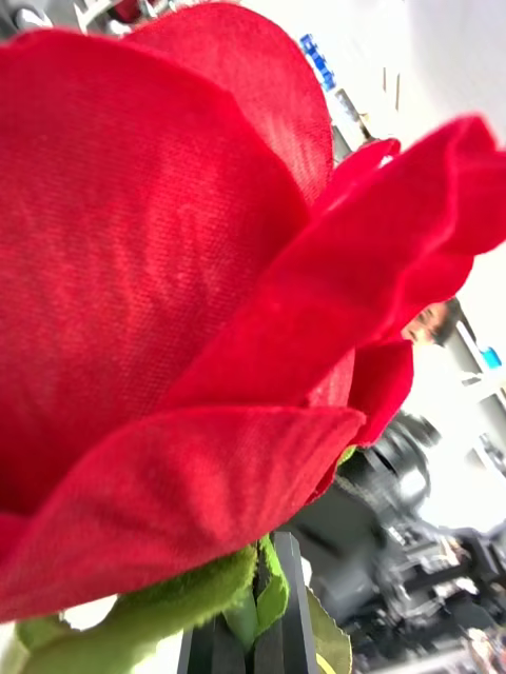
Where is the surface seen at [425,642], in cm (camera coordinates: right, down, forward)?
(34.5, 60.6, 80.8)

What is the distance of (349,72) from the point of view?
17.519 feet

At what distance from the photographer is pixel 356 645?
2.845 feet

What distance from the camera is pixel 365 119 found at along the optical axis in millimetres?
5295

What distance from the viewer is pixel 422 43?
3.955 meters

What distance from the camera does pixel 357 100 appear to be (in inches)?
211.80

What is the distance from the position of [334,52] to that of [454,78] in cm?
217.8

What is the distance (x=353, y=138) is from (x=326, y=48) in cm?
127.0

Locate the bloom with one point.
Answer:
(179, 316)

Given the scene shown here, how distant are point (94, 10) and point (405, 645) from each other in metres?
5.464

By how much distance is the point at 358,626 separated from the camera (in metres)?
0.897

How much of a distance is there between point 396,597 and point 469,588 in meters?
0.177

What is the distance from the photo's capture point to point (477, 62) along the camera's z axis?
134.39 inches

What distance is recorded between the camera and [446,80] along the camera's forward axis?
3.924 metres

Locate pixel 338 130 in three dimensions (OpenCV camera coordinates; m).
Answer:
(1.139, -2.690, 5.317)
